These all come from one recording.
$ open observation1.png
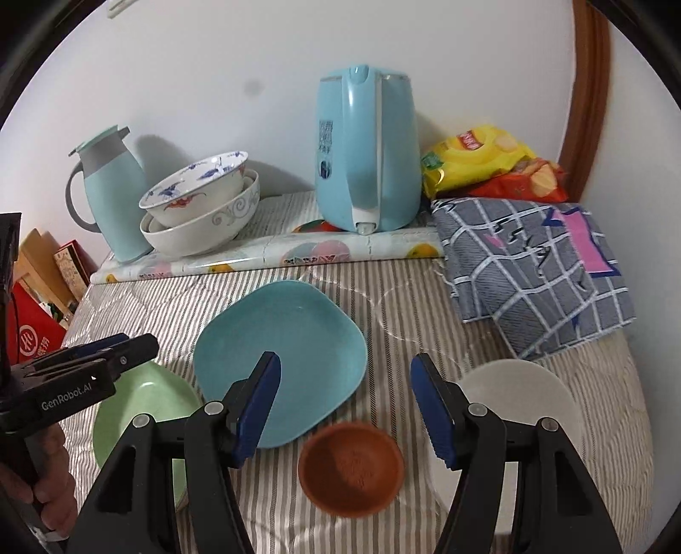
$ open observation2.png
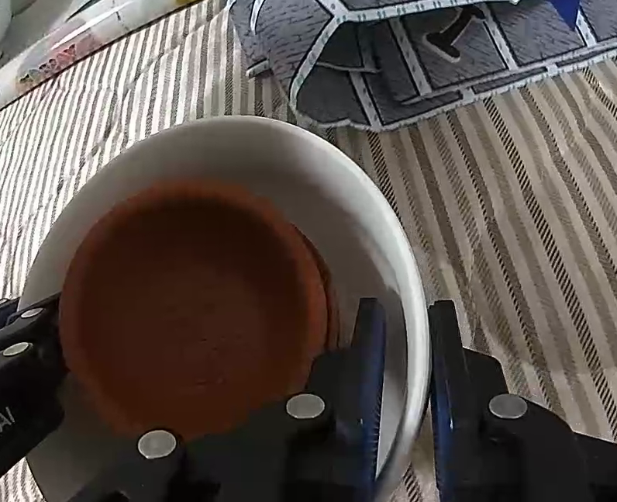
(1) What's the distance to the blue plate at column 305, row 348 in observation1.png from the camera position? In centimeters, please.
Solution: 23.2 cm
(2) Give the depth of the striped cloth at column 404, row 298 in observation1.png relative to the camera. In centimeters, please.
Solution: 27.0 cm
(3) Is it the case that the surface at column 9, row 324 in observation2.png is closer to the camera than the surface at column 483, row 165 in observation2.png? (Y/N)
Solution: Y
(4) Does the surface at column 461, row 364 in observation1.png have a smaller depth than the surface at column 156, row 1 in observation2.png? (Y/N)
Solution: Y
